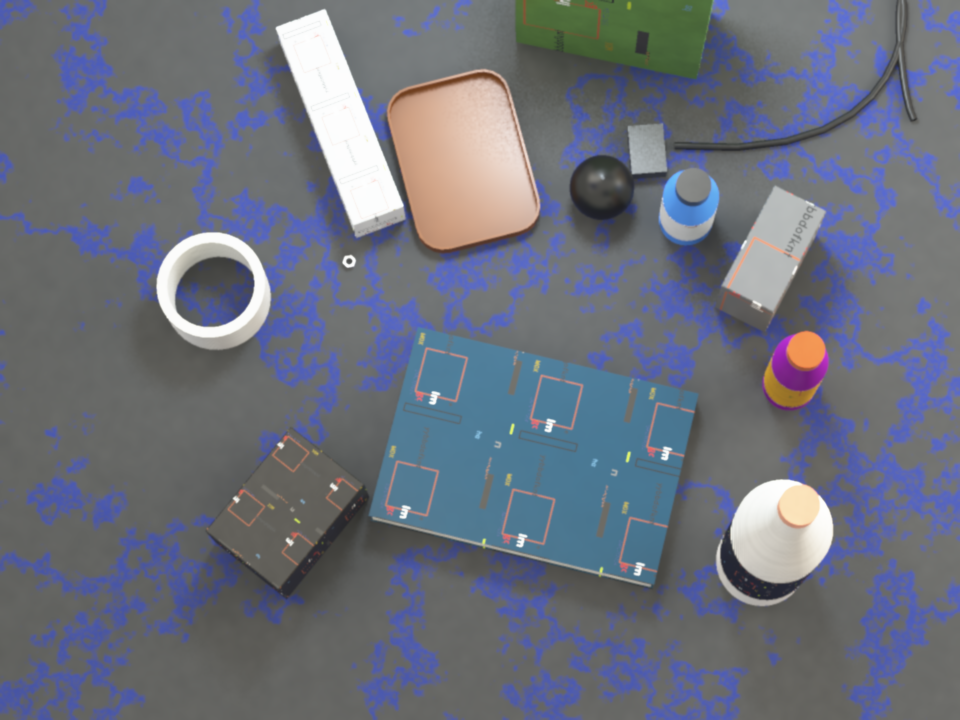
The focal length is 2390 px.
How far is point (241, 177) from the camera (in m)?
2.118
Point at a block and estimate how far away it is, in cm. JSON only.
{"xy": [647, 151], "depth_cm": 209.9}
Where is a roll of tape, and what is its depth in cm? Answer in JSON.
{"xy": [200, 252], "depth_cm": 208.0}
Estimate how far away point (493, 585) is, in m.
2.034
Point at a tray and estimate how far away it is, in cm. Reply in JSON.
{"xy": [463, 161], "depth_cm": 211.4}
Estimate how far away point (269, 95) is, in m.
2.135
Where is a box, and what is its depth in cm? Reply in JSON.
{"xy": [341, 123], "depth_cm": 208.4}
